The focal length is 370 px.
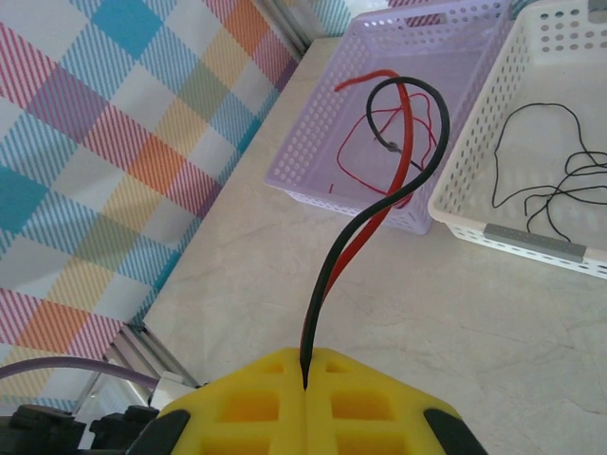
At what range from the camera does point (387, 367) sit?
430 mm

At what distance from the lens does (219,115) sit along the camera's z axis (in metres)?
0.785

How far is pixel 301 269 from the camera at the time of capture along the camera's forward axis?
56.4 centimetres

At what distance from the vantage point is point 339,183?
1.947 feet

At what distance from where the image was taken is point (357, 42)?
63.9 centimetres

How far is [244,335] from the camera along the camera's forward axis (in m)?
0.570

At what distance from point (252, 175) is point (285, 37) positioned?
35.6cm

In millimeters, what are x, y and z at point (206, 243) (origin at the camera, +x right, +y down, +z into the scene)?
(-180, 28, 722)

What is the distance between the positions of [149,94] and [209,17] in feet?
0.639

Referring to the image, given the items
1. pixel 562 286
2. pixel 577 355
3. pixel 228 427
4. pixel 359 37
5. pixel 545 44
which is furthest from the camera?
pixel 359 37

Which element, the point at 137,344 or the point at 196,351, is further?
the point at 137,344

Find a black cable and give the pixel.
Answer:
[343,245]

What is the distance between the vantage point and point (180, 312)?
0.674 meters

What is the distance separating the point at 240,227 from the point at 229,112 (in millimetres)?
275

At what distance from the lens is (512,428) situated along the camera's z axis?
0.342 m

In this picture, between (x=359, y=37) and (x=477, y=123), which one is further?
(x=359, y=37)

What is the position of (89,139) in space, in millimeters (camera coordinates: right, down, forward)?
(-354, -150, 625)

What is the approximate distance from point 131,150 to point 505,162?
0.606 meters
